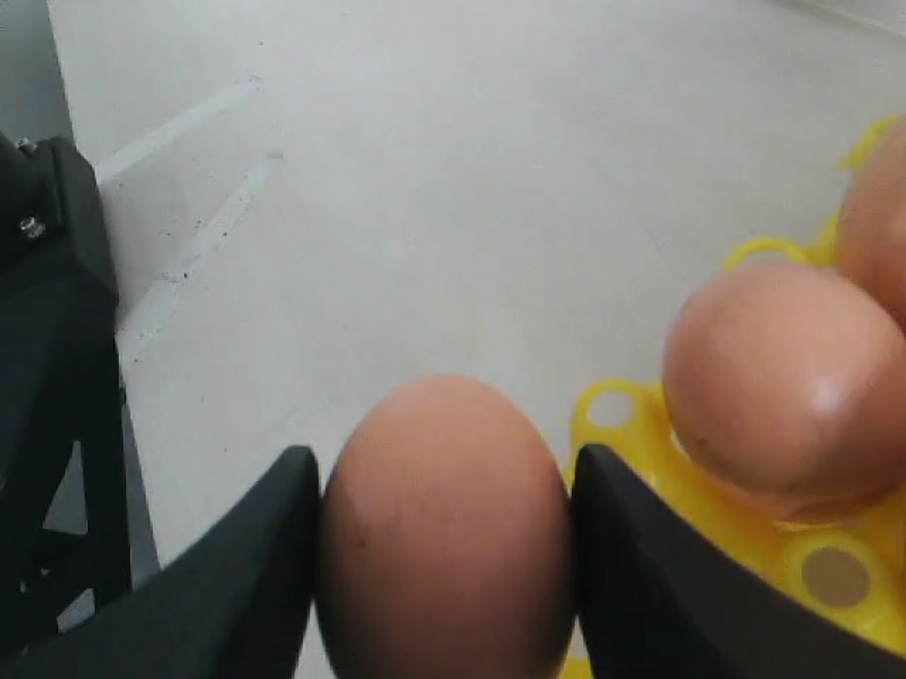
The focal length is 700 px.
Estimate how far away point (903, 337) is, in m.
0.120
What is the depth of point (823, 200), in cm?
21.7
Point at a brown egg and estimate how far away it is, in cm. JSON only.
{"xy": [445, 569], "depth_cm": 8.9}
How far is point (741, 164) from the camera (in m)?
0.236
